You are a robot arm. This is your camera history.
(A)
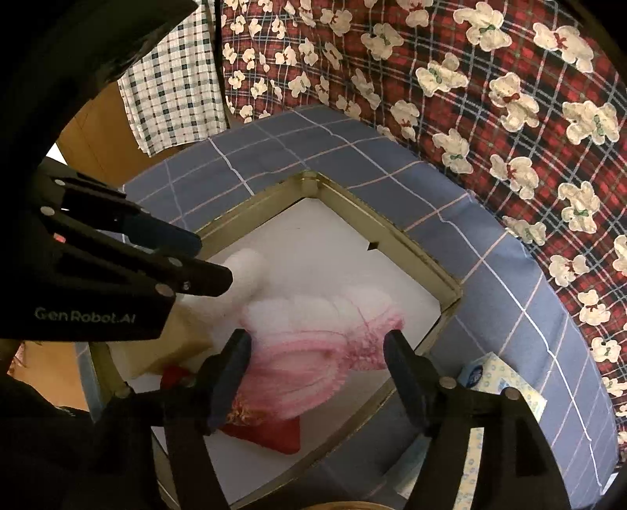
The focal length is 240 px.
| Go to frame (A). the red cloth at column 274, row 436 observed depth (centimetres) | 12 |
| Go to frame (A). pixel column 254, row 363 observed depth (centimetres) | 12 |
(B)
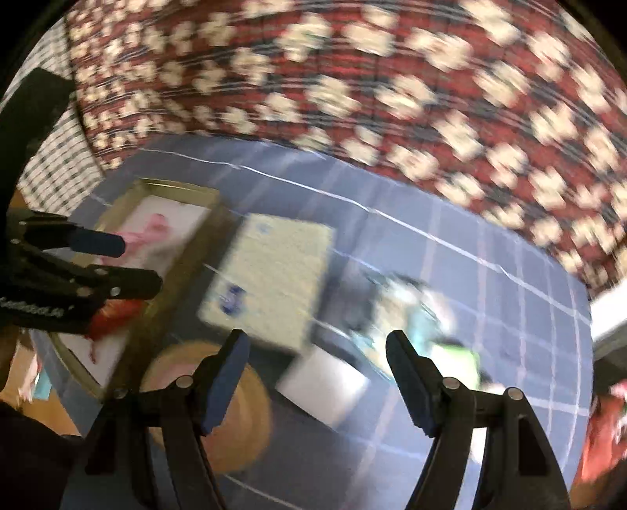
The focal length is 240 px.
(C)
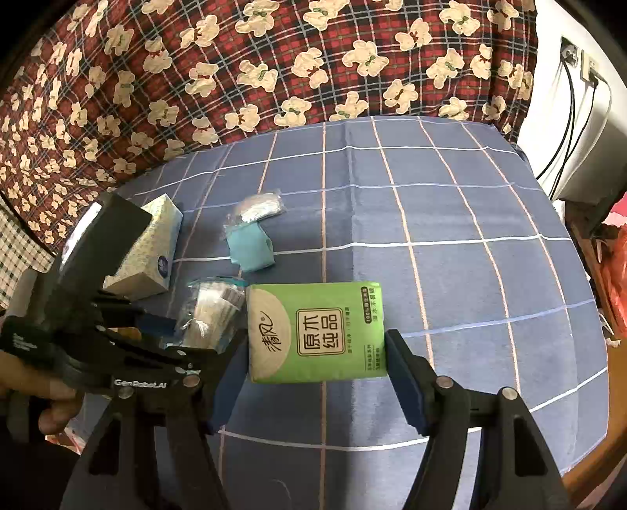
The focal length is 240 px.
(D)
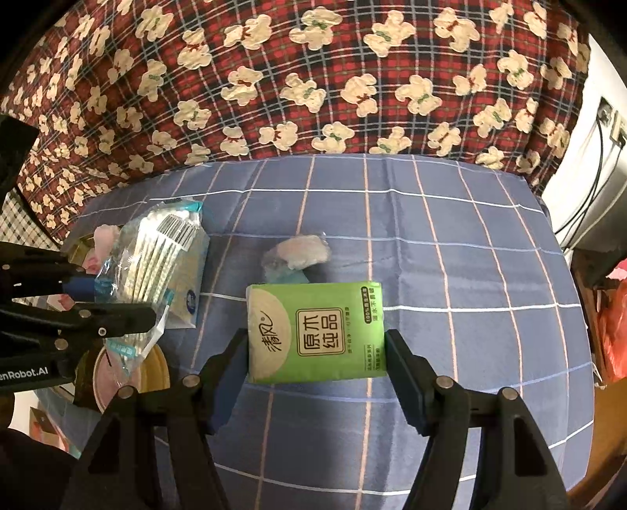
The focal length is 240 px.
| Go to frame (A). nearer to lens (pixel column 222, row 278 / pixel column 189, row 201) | pixel column 222, row 278 |
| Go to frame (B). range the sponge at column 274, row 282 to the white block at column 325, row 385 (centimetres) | 10 |
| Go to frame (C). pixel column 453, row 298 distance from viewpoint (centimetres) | 20 |
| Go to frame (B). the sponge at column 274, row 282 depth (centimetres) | 21 |
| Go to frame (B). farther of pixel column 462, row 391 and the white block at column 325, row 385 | white block at column 325, row 385 |
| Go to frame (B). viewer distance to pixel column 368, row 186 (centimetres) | 37 |
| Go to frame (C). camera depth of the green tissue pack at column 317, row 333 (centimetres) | 11 |
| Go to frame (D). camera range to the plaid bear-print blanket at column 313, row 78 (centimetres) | 29 |
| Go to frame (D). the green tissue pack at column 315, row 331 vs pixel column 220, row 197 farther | pixel column 220, row 197 |
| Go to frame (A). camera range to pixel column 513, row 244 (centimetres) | 26 |
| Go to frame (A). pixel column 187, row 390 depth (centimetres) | 7 |
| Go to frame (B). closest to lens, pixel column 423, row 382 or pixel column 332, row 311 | pixel column 423, row 382 |
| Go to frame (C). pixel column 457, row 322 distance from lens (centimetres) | 19 |
